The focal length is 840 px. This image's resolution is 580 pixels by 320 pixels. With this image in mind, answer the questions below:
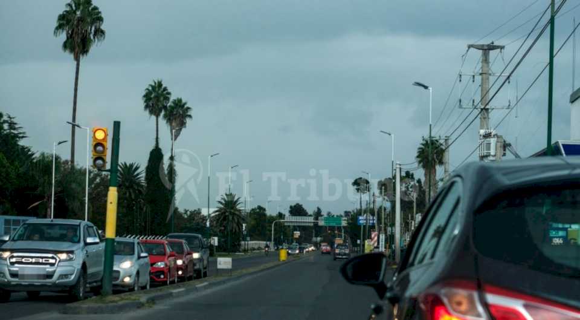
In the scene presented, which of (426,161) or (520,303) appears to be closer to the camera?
(520,303)

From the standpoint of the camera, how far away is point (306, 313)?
57.3 feet

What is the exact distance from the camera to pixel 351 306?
19453 mm

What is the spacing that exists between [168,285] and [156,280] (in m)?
1.16

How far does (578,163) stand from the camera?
354 cm

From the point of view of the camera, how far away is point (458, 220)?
323 centimetres

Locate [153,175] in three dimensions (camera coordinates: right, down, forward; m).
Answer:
(-12.22, 1.35, 74.62)

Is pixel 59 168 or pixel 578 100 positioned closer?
pixel 578 100

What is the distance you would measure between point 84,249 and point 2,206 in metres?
55.1

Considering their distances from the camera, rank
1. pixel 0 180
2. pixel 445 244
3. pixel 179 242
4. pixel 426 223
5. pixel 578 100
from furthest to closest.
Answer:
pixel 0 180 → pixel 578 100 → pixel 179 242 → pixel 426 223 → pixel 445 244

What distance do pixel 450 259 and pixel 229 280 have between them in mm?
28740

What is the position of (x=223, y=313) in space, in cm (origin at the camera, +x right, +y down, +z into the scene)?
(-135, 313, 1705)

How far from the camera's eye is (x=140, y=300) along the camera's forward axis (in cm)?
1780

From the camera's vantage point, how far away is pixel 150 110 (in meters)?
77.8

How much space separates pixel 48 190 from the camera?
223 feet

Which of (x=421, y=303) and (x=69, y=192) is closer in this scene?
(x=421, y=303)

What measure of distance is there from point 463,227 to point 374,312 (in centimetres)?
224

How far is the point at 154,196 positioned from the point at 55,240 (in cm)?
5649

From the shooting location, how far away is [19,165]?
257 feet

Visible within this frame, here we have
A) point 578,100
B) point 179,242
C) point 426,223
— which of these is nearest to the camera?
point 426,223

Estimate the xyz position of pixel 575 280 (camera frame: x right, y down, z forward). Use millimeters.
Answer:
(999, 421, 2926)

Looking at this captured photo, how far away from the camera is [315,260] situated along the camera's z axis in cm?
7562

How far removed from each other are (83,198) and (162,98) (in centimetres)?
1185
